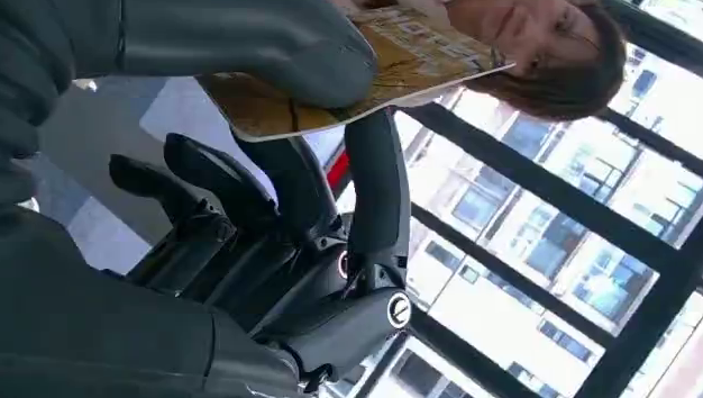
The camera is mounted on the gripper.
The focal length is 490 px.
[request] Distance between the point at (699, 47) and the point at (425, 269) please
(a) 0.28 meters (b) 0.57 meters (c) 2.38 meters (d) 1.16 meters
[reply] c
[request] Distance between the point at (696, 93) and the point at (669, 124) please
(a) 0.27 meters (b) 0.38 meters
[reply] a
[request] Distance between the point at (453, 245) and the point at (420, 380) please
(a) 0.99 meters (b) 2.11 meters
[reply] a
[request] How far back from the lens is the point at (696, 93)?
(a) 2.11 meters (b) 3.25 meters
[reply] b
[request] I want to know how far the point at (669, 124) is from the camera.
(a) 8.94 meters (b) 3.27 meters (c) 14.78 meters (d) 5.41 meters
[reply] b
